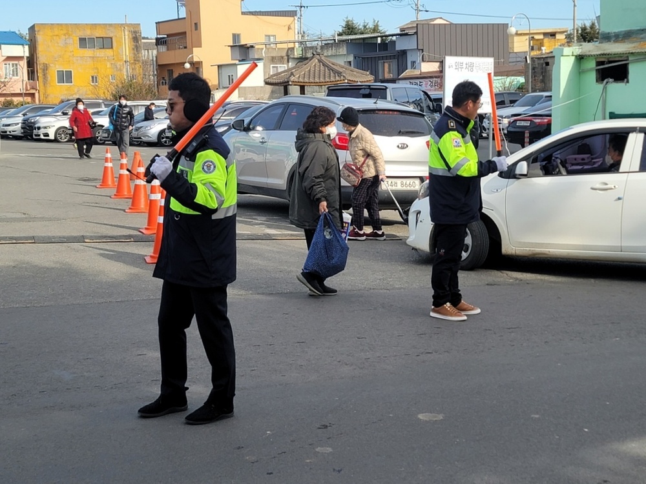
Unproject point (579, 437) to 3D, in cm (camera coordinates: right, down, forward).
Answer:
(133, 102, 453)

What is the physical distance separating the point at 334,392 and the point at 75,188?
1324 cm

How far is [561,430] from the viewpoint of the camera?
4.63m

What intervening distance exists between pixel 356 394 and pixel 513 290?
3531 mm

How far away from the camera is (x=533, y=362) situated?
19.4 feet

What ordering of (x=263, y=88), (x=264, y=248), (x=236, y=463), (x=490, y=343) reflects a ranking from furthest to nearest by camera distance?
1. (x=263, y=88)
2. (x=264, y=248)
3. (x=490, y=343)
4. (x=236, y=463)

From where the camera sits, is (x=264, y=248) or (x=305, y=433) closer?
(x=305, y=433)

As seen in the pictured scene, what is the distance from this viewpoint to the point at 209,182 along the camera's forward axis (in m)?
4.45

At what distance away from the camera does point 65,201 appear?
49.8 ft

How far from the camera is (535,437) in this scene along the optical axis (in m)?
4.53

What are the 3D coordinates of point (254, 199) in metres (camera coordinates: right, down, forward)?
(-1.26, -0.79, 16.08)

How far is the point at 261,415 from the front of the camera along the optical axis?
489 centimetres

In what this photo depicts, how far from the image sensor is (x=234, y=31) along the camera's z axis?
7988 centimetres

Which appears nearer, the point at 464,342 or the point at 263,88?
the point at 464,342

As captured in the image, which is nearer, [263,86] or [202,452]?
[202,452]

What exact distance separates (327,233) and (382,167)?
3.35m

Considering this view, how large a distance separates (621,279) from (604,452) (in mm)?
4826

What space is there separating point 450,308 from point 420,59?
2136 inches

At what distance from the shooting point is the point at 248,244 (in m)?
10.9

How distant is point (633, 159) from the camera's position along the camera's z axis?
8508mm

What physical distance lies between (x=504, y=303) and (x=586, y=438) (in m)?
3.29

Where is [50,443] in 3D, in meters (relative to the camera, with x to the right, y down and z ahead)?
(-1.40, 1.04, 4.48)

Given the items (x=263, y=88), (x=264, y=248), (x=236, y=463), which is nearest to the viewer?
(x=236, y=463)
